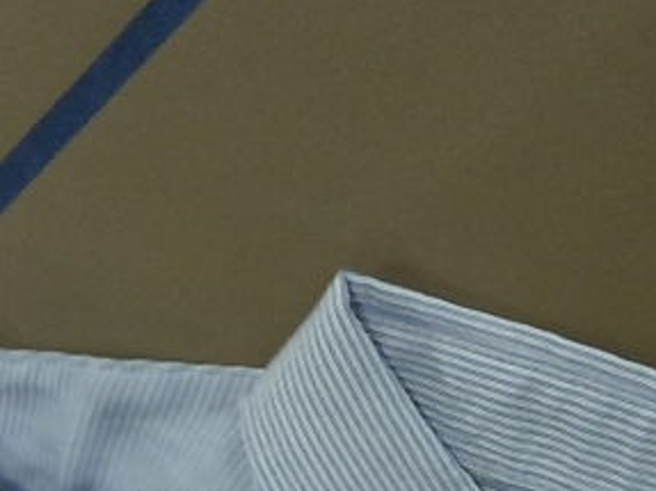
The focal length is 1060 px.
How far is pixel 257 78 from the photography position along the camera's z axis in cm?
26.5

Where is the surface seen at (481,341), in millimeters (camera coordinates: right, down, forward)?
(37, 23, 250)

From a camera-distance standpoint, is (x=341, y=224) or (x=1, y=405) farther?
(x=1, y=405)

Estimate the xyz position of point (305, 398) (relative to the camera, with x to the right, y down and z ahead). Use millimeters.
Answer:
(-6, 38, 260)

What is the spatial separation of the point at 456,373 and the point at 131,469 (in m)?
0.09

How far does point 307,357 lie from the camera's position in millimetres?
260

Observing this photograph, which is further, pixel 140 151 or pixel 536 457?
pixel 140 151

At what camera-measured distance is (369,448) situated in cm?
25.5

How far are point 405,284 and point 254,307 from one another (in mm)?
40

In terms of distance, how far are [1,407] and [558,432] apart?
0.487ft

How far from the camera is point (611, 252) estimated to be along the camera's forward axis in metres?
0.24

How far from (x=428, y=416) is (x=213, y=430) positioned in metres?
0.06

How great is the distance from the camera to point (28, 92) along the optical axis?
0.934 feet

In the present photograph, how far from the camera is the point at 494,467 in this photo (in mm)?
252

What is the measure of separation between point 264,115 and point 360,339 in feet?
0.20

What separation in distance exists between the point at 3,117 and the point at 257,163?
0.07 m

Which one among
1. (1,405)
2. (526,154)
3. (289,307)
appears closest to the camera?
(526,154)

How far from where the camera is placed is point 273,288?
0.27 metres

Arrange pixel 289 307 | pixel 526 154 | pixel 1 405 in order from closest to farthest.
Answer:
pixel 526 154 → pixel 289 307 → pixel 1 405

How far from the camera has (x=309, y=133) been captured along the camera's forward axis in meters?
0.26

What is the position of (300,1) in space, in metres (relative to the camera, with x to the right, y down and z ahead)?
(-0.006, -0.059, 0.259)

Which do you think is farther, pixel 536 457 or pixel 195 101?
pixel 195 101

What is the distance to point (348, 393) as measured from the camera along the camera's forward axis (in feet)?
0.84
